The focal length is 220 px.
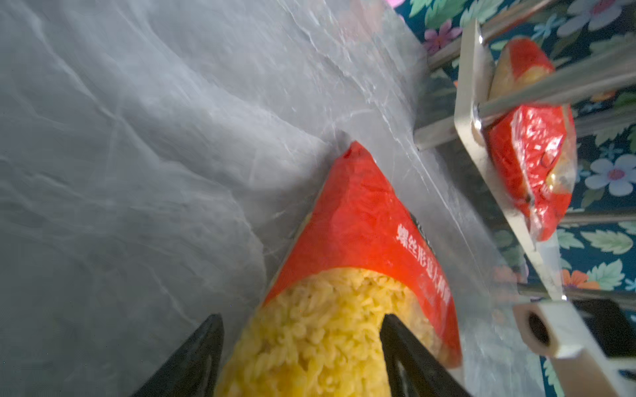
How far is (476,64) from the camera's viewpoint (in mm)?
262

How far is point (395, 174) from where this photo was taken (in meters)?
0.242

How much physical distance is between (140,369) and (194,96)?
127 millimetres

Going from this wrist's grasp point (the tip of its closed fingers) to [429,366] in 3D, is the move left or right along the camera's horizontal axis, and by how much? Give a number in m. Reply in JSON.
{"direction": "right", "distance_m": 0.037}

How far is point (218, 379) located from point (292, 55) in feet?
0.631

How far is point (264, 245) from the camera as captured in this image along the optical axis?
0.138m

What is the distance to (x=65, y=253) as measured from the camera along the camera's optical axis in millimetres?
87

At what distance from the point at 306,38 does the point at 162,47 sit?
0.116 m

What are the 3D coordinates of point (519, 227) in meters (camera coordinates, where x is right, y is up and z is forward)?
(0.300, -0.034, 0.310)

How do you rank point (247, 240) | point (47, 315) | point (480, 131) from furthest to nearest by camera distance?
point (480, 131) → point (247, 240) → point (47, 315)

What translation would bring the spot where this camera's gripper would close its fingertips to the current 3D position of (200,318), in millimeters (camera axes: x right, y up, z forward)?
(-52, -4, 17)

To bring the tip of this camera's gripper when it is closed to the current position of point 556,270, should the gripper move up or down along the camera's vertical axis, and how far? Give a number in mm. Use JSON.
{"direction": "down", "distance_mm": 72}

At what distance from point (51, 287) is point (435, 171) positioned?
36.4cm

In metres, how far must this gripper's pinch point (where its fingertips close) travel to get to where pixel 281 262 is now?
0.054

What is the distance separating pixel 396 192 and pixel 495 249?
0.339 m

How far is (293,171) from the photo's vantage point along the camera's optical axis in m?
0.160

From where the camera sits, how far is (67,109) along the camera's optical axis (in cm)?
9.3

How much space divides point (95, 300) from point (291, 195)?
108 mm

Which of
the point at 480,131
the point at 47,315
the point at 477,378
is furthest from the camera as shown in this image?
the point at 477,378

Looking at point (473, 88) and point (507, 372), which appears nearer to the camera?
point (473, 88)

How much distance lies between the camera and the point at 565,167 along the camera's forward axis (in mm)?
256

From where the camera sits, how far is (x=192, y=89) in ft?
0.411

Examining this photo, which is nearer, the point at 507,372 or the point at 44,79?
the point at 44,79

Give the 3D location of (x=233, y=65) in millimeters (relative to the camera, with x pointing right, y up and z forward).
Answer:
(-46, 82, 143)

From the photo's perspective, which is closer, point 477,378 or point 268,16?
point 268,16

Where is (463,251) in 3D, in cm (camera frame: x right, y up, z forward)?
(23.4, -7.0, 32.8)

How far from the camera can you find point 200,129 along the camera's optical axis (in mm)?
124
